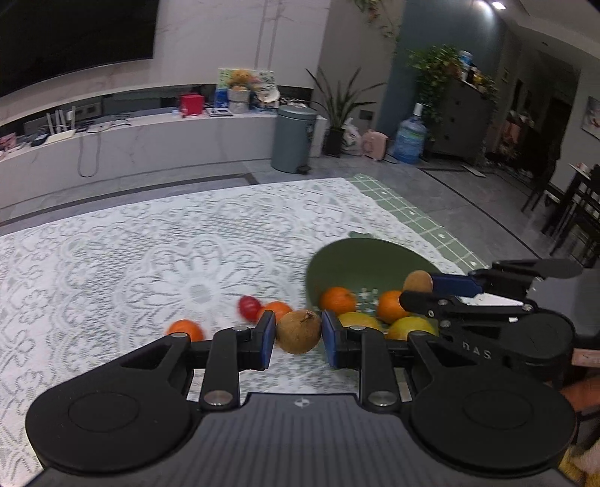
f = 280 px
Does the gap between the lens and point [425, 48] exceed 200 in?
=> no
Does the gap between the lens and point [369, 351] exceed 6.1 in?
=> no
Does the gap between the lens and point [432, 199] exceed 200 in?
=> no
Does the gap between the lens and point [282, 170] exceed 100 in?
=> no
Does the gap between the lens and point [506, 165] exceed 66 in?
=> yes
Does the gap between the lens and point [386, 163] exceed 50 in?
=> yes
